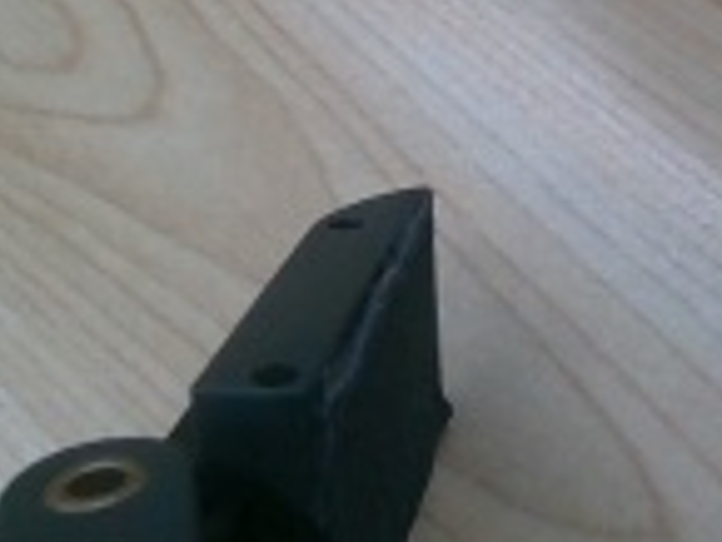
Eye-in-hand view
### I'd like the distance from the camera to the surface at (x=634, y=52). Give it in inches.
Around 5.0 inches

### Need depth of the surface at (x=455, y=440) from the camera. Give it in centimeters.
Around 11.1 centimeters

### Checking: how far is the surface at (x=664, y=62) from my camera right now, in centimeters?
Around 12.7 centimeters

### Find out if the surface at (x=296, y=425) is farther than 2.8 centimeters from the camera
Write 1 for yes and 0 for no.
1

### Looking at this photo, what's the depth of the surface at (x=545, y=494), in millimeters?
Around 106 millimeters

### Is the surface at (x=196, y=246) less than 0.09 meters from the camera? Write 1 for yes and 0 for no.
0

